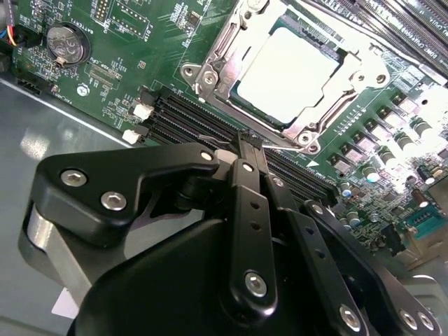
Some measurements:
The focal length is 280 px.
How far should the jaws open to grab the coin battery?
2.3 centimeters

How far is the silvery cpu cover from where the picture was taken?
15.5 centimeters

